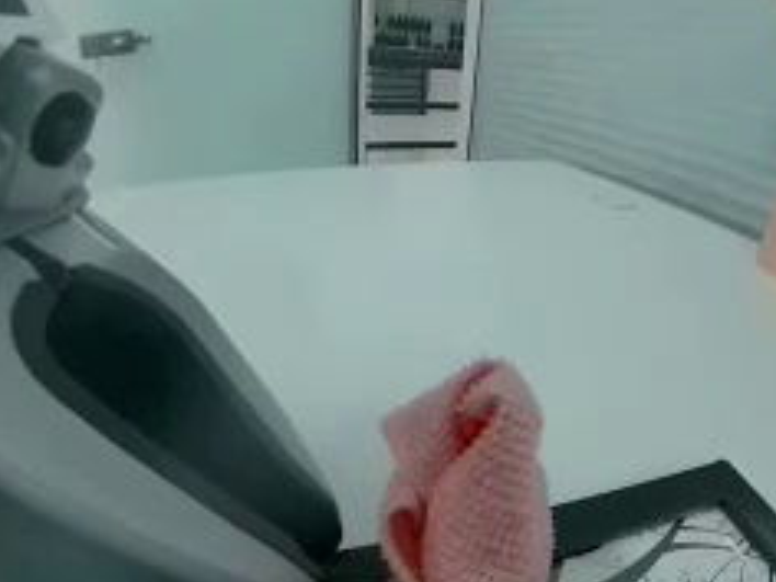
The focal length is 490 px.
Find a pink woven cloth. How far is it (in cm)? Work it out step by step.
Position in the image: (465, 504)
Edge pixels: (385, 560), (549, 544)
Span in the image = sqrt((549 - 385)**2 + (560 - 544)**2) = 165 px
Actual span ~ 3.5 cm
Distance from the camera = focal length * actual span / span in the image = 490 * 3.5 / 165 = 10.4 cm
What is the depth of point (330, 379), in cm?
21.5
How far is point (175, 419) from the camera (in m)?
0.12
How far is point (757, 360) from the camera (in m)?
0.25
